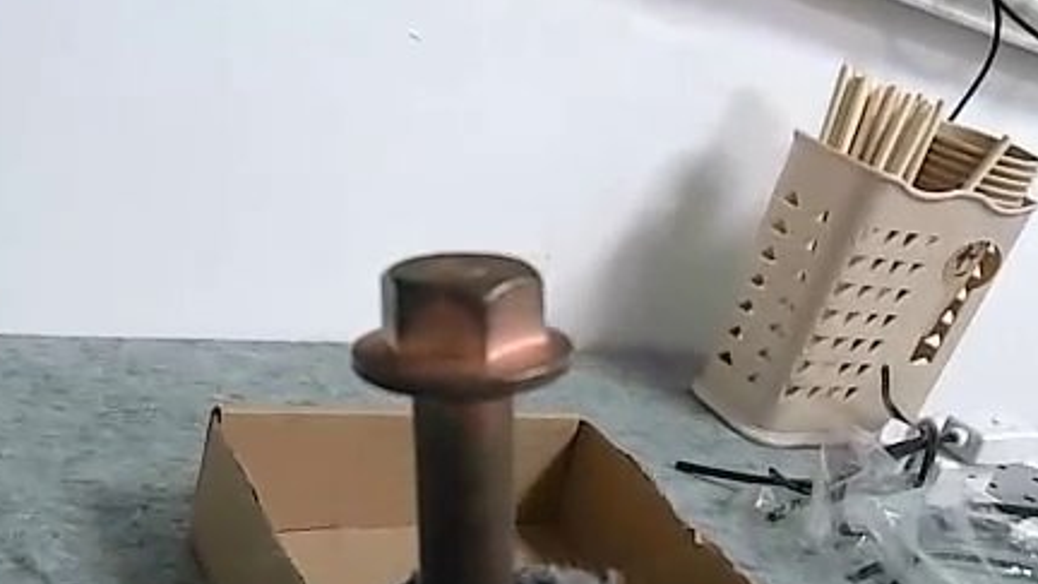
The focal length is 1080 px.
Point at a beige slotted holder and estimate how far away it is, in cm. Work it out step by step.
Pixel: (868, 275)
Opposite edges: (804, 444), (909, 186)
Size in pixels = sqrt((909 - 804)^2 + (444 - 186)^2) = 279 px
Actual size: about 15.5 cm
Distance from the camera = focal length * actual size / size in pixels = 1080 * 15.5 / 279 = 60.0 cm
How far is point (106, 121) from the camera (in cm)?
45.0
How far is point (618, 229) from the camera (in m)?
0.631
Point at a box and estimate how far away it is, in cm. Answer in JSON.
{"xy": [306, 491], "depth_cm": 38.9}
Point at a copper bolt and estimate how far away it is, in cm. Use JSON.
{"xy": [462, 344], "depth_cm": 10.2}
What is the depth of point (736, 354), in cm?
62.9
